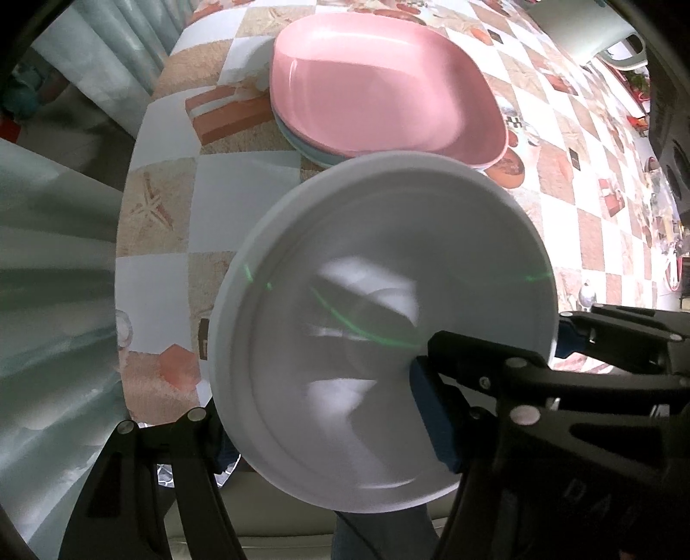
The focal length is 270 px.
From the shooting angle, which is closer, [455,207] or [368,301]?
[455,207]

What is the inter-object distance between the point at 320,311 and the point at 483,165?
0.11 m

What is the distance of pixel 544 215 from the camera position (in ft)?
0.54

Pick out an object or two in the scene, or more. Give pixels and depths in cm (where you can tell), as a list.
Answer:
- pale blue plate (310, 150)
- pink squarish plate (379, 85): 13.5 cm
- white tub (594, 30)
- round white plate (379, 328): 11.8 cm

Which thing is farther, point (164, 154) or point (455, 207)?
point (164, 154)

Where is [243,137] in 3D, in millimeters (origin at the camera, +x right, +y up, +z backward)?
(-60, 96, -134)

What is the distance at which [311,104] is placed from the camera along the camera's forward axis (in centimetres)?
13.2

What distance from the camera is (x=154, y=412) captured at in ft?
0.45

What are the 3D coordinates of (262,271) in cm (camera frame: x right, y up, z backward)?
(-2.2, 0.6, -7.1)

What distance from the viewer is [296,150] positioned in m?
0.14

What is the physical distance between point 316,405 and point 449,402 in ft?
0.18

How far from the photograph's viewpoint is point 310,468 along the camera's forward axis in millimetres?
89

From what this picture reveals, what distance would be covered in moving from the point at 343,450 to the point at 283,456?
30mm

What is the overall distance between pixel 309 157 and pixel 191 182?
7.3 centimetres

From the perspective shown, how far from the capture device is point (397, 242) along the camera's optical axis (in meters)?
0.10

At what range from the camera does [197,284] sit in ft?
0.45

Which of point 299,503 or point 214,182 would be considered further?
point 299,503

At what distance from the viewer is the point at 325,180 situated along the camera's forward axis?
0.217ft
